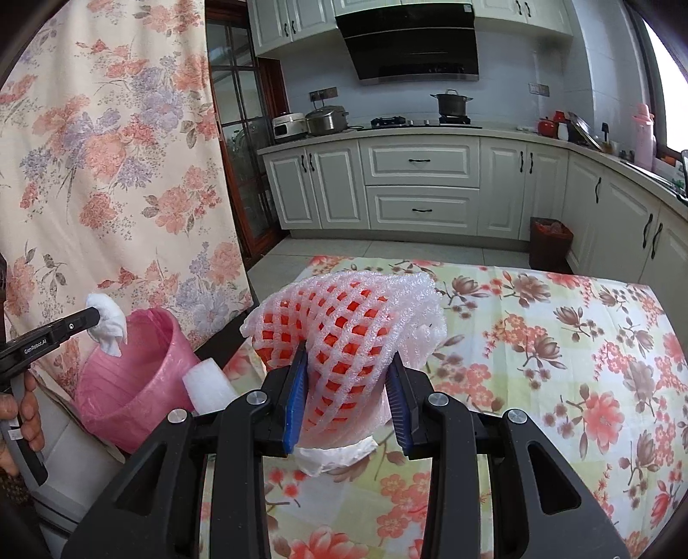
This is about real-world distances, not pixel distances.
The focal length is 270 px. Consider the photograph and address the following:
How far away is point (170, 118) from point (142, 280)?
387mm

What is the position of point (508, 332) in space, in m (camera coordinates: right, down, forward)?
(0.230, 0.068, 0.321)

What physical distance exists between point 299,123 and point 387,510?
87.26 inches

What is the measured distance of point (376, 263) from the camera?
0.518 metres

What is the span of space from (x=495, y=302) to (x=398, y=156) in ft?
4.456

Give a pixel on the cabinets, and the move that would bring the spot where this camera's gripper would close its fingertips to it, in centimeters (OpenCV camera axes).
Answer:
(422, 185), offset (47.1, -64.9, 138.5)

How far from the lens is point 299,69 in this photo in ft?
5.637

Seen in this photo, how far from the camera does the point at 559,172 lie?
3.568 ft

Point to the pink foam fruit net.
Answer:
(344, 327)

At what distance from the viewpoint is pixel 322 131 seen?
1628 millimetres

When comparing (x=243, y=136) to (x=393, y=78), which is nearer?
(x=393, y=78)

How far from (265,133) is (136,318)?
7.147ft

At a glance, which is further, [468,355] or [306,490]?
[468,355]

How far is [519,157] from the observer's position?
116.2cm

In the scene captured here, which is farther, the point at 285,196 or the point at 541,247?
the point at 285,196

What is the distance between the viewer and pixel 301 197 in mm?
1881

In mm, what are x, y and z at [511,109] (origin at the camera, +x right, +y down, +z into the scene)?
(1222, -1291, 1347)

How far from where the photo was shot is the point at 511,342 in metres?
0.305

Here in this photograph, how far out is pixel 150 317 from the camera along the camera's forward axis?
0.372 metres
